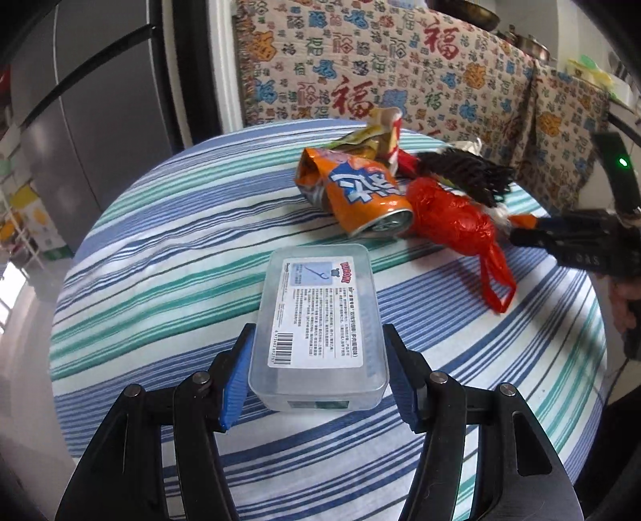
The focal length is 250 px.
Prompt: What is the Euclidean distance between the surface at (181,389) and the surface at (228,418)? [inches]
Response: 0.7

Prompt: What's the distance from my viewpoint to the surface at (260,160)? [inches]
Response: 12.1

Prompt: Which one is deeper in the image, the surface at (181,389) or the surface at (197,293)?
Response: surface at (197,293)

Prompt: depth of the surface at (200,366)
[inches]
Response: 4.9

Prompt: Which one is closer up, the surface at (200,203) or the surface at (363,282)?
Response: surface at (363,282)

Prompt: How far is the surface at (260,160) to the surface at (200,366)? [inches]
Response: 10.7

